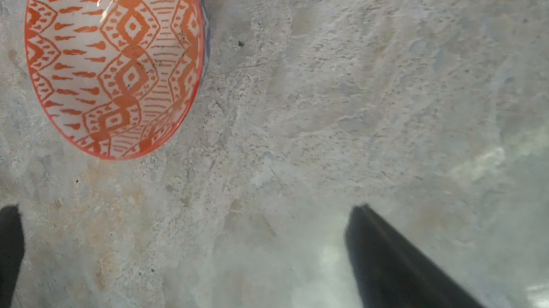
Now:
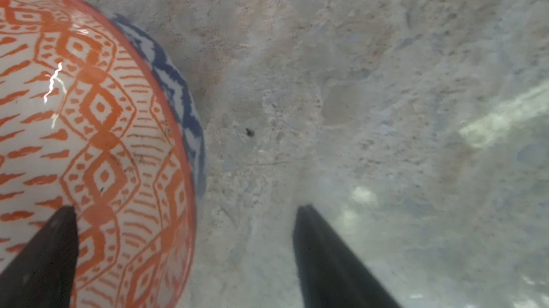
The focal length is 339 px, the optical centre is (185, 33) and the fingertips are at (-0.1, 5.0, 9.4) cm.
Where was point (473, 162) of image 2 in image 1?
[383, 55]
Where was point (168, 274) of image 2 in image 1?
[171, 121]
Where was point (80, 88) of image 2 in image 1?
[119, 11]
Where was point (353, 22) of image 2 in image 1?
out of view
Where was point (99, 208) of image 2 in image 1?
[126, 98]
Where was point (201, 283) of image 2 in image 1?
[195, 163]
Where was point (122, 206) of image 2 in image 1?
[143, 96]
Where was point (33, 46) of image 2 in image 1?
out of view
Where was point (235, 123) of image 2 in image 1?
[231, 38]
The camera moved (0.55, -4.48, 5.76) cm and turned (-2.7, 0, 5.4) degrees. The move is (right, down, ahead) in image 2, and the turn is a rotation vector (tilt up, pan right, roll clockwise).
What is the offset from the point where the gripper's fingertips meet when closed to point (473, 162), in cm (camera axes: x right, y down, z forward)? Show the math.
Same point in image 1: (383, 55)
Lens distortion: small
With the camera's turn undone = (383, 55) rotated by (2.7, 0, -5.4) degrees = (383, 20)
Parallax in y = 20 − 162 = -142 px
Pixels from centre = 20 − 33 = -13 px
Depth = (focal length × move down − pixels from centre × move ahead) ÷ parallax = (339 × (-4.48) − (-13) × 5.76) ÷ (-142) = (-1518.72 − (-74.88)) ÷ (-142) = -1443.84 ÷ (-142) = 10.2 cm
Right of the camera ≈ 8.8 cm
Down from the camera ≈ 3.7 cm
From the fingertips = (right, down, depth) − fingertips = (8.8, 3.7, 10.2) − (-0.1, 5.0, 9.4) = (8.9, -1.3, 0.8) cm
If I closed now, would that point be between the fingertips? no
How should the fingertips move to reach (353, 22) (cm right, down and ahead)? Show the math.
Same point in image 1: out of view, so can't triangulate
Estimated depth ≈ 11.7 cm
Right of the camera = (x − centre x) × depth ÷ focal length = (353 − 185) × 11.7 ÷ 339 = 5.8 cm
Down from the camera = (y − centre y) × depth ÷ focal length = (22 − 33) × 11.7 ÷ 339 = -0.4 cm
From the fingertips = (right, down, depth) − fingertips = (5.8, -0.4, 11.7) − (-0.1, 5.0, 9.4) = (5.9, -5.4, 2.3) cm
If I closed now, would that point be between the fingertips? no
